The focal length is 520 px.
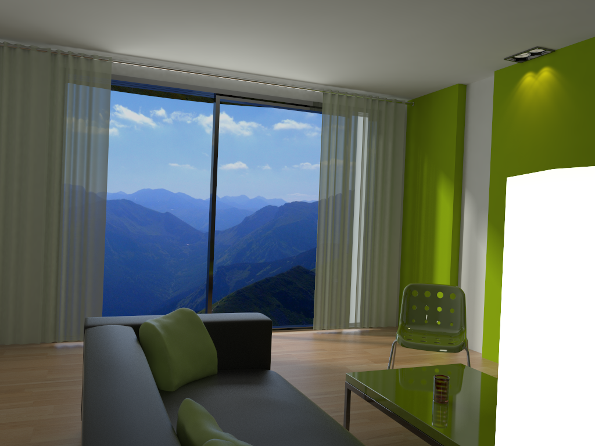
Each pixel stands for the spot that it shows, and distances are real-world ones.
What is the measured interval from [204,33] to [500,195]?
9.47ft

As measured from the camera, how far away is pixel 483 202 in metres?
4.95

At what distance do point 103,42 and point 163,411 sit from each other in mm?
3731

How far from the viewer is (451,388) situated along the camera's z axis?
271cm

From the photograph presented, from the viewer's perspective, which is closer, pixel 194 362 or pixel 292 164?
pixel 194 362

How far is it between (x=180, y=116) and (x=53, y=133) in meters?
6.82

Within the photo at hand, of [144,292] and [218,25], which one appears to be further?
[144,292]

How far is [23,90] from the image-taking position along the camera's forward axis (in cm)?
443

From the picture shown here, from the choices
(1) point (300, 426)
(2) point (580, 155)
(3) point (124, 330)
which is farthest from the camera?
(2) point (580, 155)

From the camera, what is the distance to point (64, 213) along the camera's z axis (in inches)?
179

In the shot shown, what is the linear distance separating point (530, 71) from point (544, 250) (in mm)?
4580

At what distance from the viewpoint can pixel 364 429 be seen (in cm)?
299

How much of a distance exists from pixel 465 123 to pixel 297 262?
684 cm

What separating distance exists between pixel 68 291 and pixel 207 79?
2.40m

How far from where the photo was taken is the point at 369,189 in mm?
5740

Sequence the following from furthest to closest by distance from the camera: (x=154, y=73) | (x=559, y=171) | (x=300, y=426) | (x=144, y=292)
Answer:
(x=144, y=292) > (x=154, y=73) > (x=300, y=426) > (x=559, y=171)

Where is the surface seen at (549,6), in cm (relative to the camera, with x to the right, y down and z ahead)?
(162, -139, 330)

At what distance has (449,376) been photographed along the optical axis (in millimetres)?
2935

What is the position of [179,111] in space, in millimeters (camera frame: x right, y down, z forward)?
(-2554, -2416, 11130)

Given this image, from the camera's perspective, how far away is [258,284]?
456 inches

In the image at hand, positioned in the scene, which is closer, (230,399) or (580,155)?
(230,399)

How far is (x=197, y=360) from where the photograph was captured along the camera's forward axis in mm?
2582

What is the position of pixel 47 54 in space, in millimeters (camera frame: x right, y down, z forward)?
(-2161, -1461, 4461)
